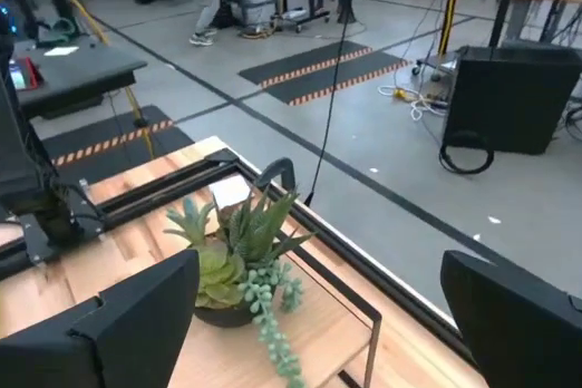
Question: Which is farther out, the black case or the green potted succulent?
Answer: black case

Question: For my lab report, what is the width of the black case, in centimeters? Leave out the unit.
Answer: 63.1

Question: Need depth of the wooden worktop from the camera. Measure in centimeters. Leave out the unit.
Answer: 47.6

